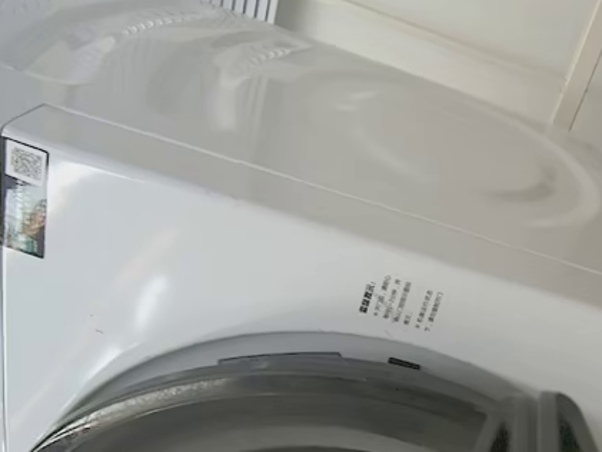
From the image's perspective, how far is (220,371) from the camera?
46.8 cm

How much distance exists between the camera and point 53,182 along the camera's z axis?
1.595 feet

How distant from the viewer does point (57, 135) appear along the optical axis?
48.9cm

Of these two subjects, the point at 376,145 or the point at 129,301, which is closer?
the point at 129,301

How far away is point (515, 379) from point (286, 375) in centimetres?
15.4

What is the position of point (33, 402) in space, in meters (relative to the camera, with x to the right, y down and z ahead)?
(-0.186, 0.128, 0.554)

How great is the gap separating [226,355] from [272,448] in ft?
0.243

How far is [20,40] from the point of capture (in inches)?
25.27

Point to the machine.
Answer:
[601, 202]

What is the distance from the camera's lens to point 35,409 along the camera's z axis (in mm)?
555

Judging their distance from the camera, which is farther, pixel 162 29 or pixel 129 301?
pixel 162 29

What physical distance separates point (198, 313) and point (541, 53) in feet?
3.811

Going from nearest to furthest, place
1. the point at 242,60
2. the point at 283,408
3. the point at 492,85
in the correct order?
the point at 283,408 < the point at 242,60 < the point at 492,85

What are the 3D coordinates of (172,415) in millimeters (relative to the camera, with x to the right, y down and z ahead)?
(-83, 123, 479)

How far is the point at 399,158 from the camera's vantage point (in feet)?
1.996

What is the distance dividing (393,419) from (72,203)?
0.771 feet

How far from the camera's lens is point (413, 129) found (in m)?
0.709

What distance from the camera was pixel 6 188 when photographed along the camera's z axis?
1.629ft
